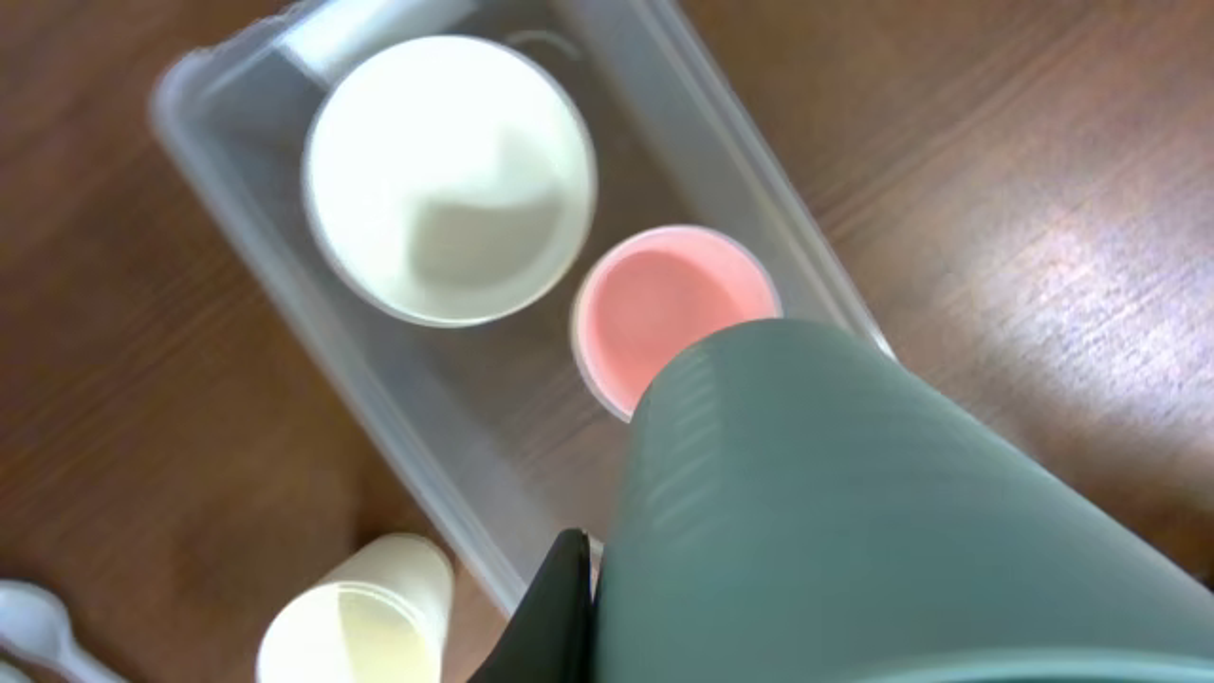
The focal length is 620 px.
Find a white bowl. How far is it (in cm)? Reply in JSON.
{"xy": [452, 183], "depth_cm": 27.7}
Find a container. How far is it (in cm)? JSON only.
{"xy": [478, 410], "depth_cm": 33.9}
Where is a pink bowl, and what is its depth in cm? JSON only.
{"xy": [676, 285], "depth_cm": 24.0}
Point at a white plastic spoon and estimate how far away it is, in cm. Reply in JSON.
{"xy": [35, 625], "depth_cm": 33.6}
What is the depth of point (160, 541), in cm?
33.9
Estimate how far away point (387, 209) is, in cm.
26.5
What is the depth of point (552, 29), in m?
0.33
